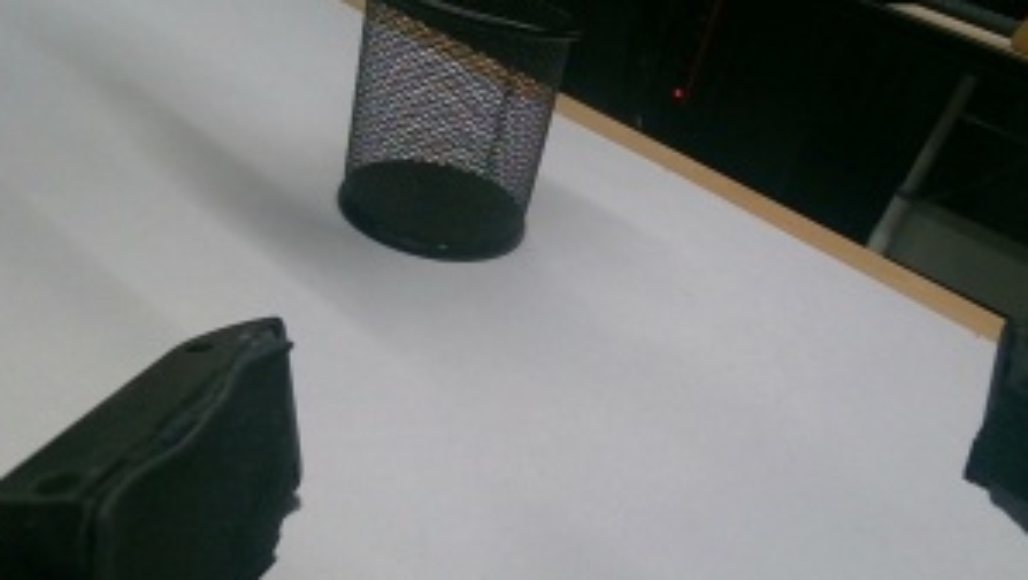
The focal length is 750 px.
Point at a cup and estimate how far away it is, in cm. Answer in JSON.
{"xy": [443, 105], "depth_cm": 27.5}
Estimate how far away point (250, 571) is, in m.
0.08
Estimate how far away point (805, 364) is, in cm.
31.8
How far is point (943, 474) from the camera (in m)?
0.28
